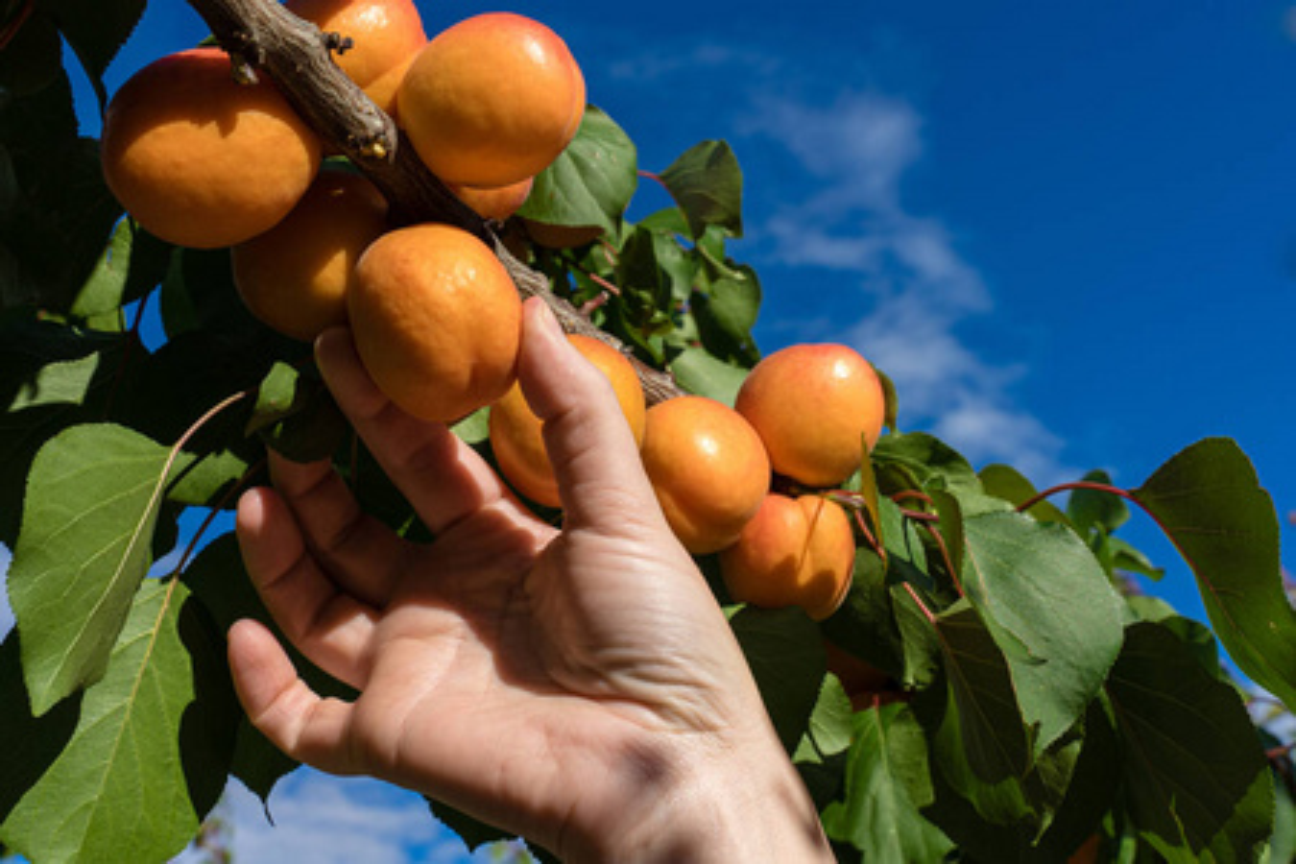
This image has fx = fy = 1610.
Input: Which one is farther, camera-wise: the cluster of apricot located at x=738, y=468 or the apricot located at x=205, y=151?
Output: The cluster of apricot
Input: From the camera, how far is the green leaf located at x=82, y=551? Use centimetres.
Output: Around 43.8 cm
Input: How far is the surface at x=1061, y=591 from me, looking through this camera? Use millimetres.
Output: Around 500 mm
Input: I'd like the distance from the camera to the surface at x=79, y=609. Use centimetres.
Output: Around 43.1 cm
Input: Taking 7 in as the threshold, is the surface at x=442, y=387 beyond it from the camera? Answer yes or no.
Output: Yes
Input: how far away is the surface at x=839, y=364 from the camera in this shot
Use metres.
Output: Around 0.543 m
